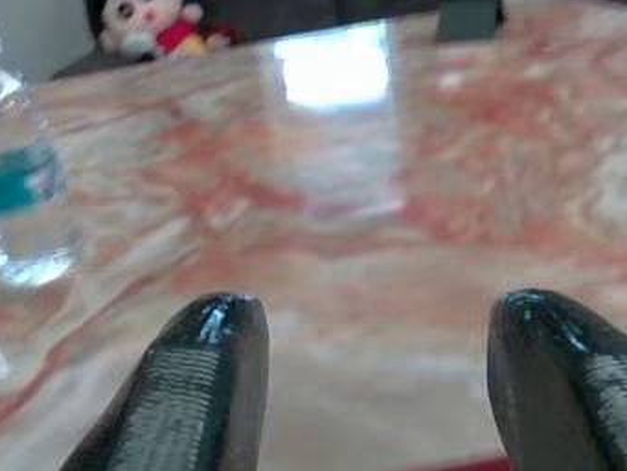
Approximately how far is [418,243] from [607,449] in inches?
12.98

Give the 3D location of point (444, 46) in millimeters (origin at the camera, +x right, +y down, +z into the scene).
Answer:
(144, -208, 824)

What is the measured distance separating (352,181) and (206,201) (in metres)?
0.10

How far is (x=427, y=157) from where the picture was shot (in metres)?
0.51

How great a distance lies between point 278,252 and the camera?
1.334 ft

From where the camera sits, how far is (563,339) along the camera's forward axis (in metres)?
0.08

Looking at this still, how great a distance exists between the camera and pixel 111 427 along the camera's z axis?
6.5 cm

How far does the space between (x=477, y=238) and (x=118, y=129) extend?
43.2 cm

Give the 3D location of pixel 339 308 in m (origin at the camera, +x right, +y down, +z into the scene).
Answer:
(0.012, 0.034, 0.344)

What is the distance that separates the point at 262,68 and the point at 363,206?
462 millimetres

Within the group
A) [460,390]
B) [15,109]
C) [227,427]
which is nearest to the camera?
[227,427]

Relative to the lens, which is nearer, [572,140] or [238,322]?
[238,322]

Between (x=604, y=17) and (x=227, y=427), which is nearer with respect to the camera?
(x=227, y=427)

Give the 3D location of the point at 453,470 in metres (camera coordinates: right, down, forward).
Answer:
(0.047, 0.079, 0.247)

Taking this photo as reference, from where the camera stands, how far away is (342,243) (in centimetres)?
40.5

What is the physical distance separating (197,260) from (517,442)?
0.33 metres

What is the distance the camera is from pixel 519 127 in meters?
0.54

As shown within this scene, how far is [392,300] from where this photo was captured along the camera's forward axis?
34.2 centimetres

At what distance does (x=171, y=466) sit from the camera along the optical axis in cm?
6.0

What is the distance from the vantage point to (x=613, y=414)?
0.07 metres

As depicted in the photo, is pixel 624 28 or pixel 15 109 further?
pixel 624 28

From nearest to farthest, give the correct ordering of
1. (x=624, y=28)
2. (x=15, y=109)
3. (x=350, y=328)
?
(x=350, y=328) → (x=15, y=109) → (x=624, y=28)

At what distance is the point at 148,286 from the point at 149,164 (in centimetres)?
21.5
